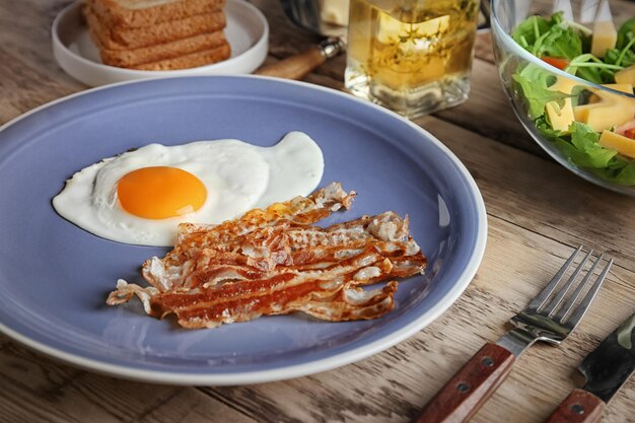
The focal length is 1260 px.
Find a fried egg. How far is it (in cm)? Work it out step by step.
Location: (187, 187)
Opposite edges: (55, 209), (323, 160)
Apparent size = √((323 − 55)² + (209 − 160)²) = 272 px
True size ≈ 13.7 cm
Distance from the camera = focal length × true size ÷ apparent size = 1260 × 13.7 ÷ 272 = 63.5 cm
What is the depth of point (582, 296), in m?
0.603
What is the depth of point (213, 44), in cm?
78.6
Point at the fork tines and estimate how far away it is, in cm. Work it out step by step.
Location: (568, 305)
Opposite edges: (547, 314), (604, 256)
Apparent size = √((604 − 547)² + (314 − 256)²) = 81 px
True size ≈ 3.8 cm
Distance from the camera = focal length × true size ÷ apparent size = 1260 × 3.8 ÷ 81 = 59.1 cm
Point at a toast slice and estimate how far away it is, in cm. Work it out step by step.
Location: (153, 30)
Opposite edges: (92, 34), (225, 23)
Apparent size = √((225 − 92)² + (34 − 23)²) = 133 px
True size ≈ 8.1 cm
Distance from the camera = focal length × true size ÷ apparent size = 1260 × 8.1 ÷ 133 = 76.7 cm
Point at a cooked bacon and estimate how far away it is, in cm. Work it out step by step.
Location: (280, 266)
Opposite edges: (110, 296), (417, 248)
Apparent size = √((417 − 110)² + (296 − 248)²) = 311 px
True size ≈ 14.3 cm
Distance from the camera = focal length × true size ÷ apparent size = 1260 × 14.3 ÷ 311 = 57.9 cm
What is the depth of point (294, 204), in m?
0.625
